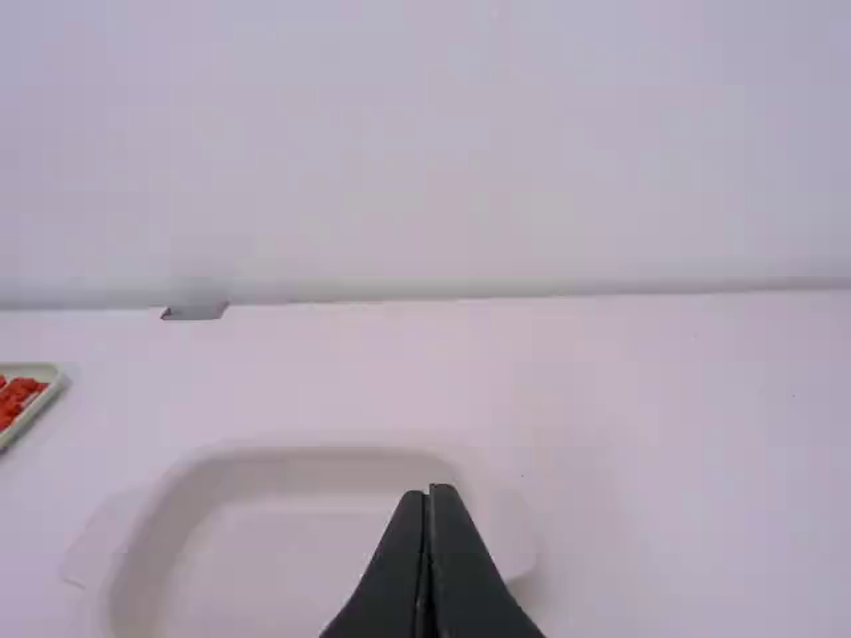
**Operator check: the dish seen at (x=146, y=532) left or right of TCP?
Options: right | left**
left

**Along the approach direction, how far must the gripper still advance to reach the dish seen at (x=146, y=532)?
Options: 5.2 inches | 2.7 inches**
5.2 inches

